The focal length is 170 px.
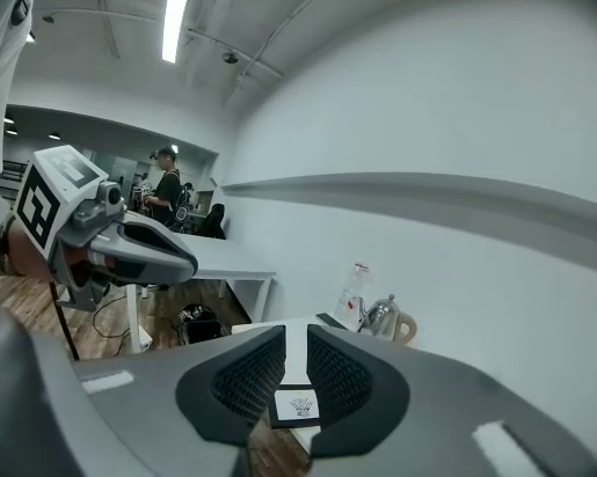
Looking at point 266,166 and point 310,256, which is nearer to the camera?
point 310,256

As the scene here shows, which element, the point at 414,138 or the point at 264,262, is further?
the point at 264,262

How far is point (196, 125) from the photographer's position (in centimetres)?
310.8

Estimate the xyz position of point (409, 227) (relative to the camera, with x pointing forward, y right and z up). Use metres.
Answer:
(0.723, 0.508, 0.052)

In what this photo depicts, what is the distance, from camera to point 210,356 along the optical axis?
0.202 ft

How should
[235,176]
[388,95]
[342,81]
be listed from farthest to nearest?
[235,176] → [342,81] → [388,95]

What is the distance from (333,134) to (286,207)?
0.761m

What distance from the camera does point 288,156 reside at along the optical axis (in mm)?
1409

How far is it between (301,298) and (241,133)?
127.99 inches

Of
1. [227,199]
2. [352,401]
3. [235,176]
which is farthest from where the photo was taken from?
[227,199]

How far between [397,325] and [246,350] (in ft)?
2.328

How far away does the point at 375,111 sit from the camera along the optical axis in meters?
0.767

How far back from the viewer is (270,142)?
5.803 ft

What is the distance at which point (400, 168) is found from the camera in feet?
2.092

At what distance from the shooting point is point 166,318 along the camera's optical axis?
4.710ft

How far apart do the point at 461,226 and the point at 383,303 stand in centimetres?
44.6

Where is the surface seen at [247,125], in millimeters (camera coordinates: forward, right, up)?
(2827, -929, 2065)

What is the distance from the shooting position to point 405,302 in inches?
26.78

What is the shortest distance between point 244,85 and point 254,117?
755 mm

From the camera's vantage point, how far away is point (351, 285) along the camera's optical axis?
0.834 m

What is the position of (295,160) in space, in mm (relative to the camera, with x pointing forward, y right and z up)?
(1307, -28, 613)

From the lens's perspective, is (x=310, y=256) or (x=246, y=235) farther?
(x=246, y=235)

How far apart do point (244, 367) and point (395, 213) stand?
2.931ft
